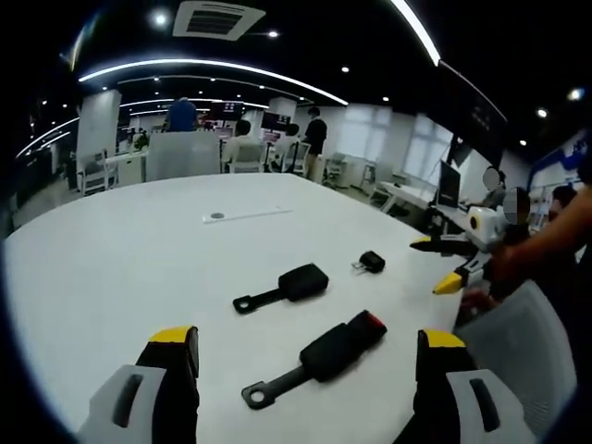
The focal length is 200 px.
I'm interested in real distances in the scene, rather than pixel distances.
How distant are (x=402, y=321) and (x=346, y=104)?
215.19 inches

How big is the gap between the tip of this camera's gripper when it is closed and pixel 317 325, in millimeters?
157

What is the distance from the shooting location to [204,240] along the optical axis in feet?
1.27

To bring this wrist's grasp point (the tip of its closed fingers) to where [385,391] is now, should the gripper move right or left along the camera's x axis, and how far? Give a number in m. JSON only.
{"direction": "right", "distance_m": 0.093}

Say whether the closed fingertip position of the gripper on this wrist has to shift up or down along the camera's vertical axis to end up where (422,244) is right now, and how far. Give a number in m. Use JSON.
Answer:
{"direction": "up", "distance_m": 0.043}

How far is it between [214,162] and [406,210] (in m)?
2.21

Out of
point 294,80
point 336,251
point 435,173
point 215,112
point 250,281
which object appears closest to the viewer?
point 250,281

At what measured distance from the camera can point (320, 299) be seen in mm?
304

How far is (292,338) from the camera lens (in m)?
0.23

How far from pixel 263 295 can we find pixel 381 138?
177.77 inches

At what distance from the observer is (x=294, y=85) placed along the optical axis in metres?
4.00

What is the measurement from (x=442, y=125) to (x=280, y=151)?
2523 millimetres

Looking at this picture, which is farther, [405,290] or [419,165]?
[419,165]

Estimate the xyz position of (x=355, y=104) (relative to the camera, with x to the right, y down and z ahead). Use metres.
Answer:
(1.282, -3.405, 4.083)

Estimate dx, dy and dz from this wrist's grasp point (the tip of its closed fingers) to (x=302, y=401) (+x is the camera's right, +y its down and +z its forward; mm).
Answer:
(-7, 117, 38)

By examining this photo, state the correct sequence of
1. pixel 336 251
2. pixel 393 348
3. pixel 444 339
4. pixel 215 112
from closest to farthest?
1. pixel 444 339
2. pixel 393 348
3. pixel 336 251
4. pixel 215 112

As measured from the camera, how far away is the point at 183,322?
0.679 ft

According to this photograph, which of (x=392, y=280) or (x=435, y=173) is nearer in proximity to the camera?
(x=392, y=280)

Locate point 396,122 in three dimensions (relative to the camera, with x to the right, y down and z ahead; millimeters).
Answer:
(1983, -2495, 3428)

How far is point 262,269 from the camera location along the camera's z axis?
0.34 meters

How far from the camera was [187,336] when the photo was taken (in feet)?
0.26

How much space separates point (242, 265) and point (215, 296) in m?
0.09

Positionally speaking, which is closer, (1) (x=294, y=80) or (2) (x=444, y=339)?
(2) (x=444, y=339)

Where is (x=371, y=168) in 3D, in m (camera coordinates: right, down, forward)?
(1.379, -1.421, 3.782)

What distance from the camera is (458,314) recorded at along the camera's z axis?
0.31m

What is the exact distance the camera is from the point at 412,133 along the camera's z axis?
3.23m

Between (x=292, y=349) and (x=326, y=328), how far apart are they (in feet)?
0.20
